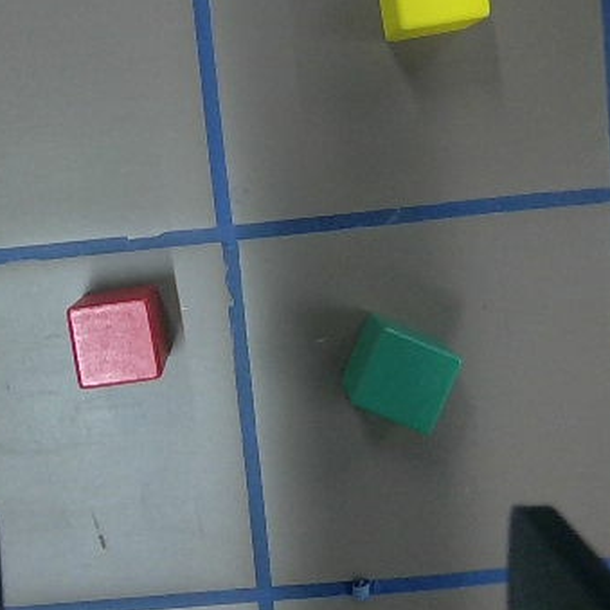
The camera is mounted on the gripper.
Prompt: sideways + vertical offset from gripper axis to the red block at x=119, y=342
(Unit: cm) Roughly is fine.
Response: Left 5 centimeters; down 4 centimeters

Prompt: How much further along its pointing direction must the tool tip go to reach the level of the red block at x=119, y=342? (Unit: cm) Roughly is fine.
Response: 31 centimeters

